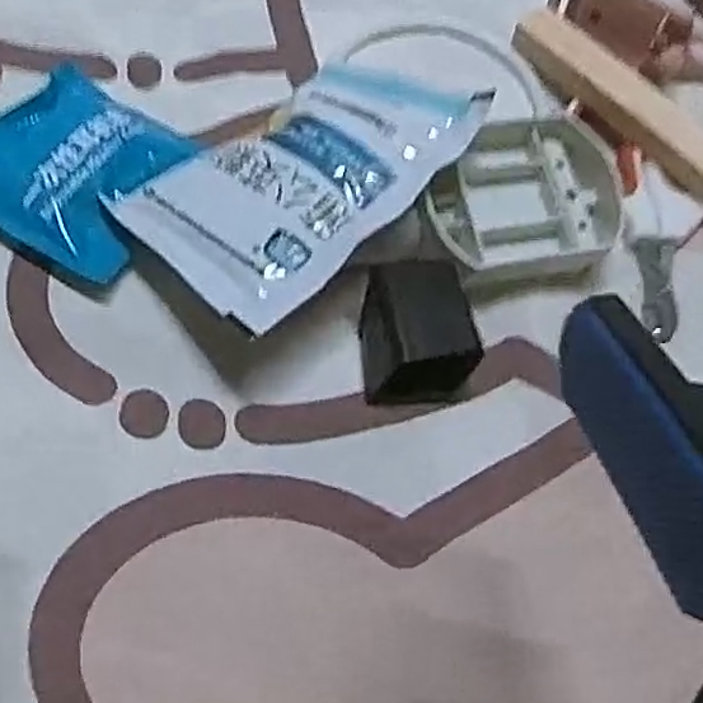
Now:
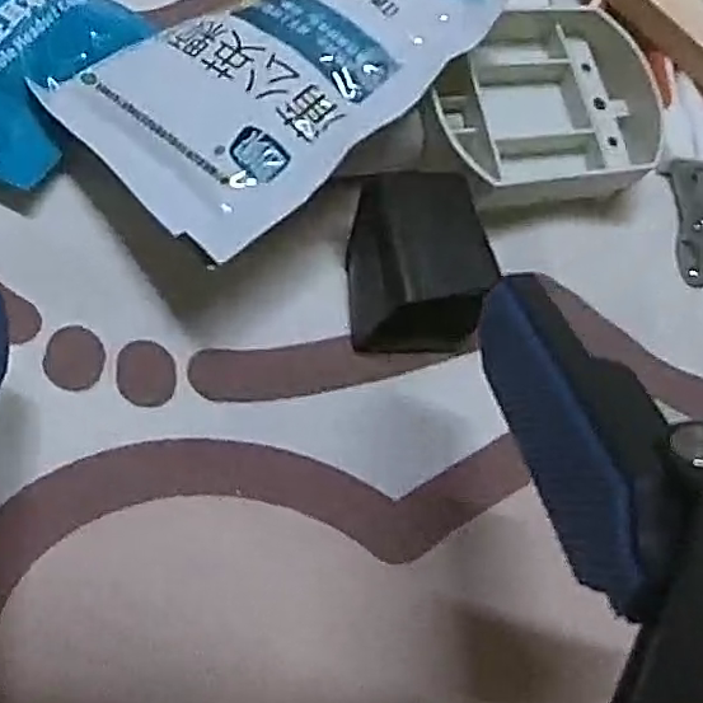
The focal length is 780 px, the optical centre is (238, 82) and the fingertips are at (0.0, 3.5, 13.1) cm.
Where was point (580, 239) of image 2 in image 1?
[555, 307]
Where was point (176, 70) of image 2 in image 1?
[218, 185]
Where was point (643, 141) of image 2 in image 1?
[609, 224]
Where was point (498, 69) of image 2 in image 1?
[483, 171]
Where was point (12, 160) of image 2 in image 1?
[89, 260]
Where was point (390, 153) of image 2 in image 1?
[393, 245]
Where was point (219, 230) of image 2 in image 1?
[257, 311]
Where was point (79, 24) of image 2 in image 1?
[138, 148]
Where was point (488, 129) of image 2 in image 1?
[473, 222]
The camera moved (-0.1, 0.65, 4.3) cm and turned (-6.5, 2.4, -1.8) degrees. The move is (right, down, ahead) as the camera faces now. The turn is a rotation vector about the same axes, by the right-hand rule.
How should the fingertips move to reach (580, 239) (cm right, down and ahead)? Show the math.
Same point in image 1: (555, 307)
Lens distortion: significant, but it mostly cancels in the depth
Corrected for the turn = (555, 307) rotated by (6.5, -2.4, 1.8) degrees = (504, 220)
Disparity in x = 504 − 580 = -76 px
Pixels from centre = 504 − 238 = 266 px
Depth = (focal length × move right − pixels from centre × move ahead) / disparity = (780 × (-0.1) − 266 × 4.3) / (-76) = (-78 − 1143.8) / (-76) = -1221.8 / (-76) = 16.1 cm
Right of the camera ≈ 7.7 cm
Down from the camera ≈ 3.5 cm
From the fingertips = (right, down, depth) − fingertips = (7.7, 3.5, 16.1) − (0.0, 3.5, 13.1) = (7.7, 0.0, 3.0) cm
Would closing now pinch that exact spot? no
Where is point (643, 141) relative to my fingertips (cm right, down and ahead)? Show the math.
Same point in image 1: (609, 224)
Lens distortion: significant, but it mostly cancels in the depth
Corrected for the turn = (609, 224) rotated by (6.5, -2.4, 1.8) degrees = (562, 143)
Disparity in x = 562 − 643 = -81 px
Pixels from centre = 562 − 238 = 324 px
Depth = (focal length × move right − pixels from centre × move ahead) / disparity = (780 × (-0.1) − 324 × 4.3) / (-81) = (-78 − 1393.2) / (-81) = -1471.2 / (-81) = 18.2 cm
Right of the camera ≈ 10.5 cm
Down from the camera ≈ 1.5 cm
From the fingertips = (right, down, depth) − fingertips = (10.5, 1.5, 18.2) − (0.0, 3.5, 13.1) = (10.5, -2.0, 5.1) cm
Would closing now pinch that exact spot? no
